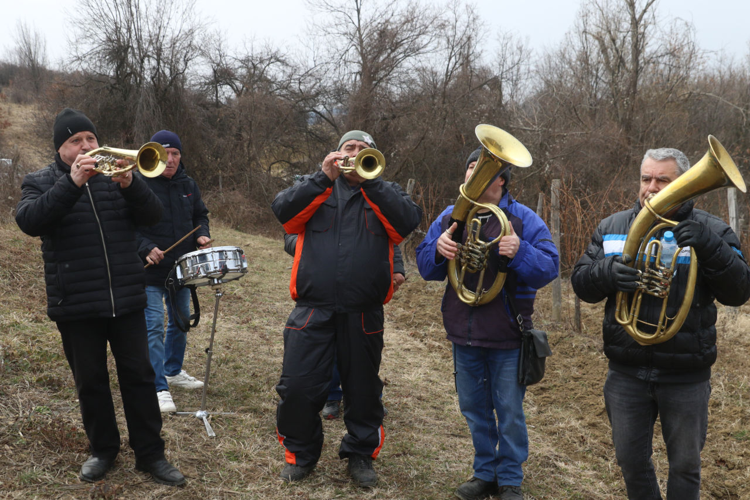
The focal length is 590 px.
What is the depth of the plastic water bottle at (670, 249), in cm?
273.2
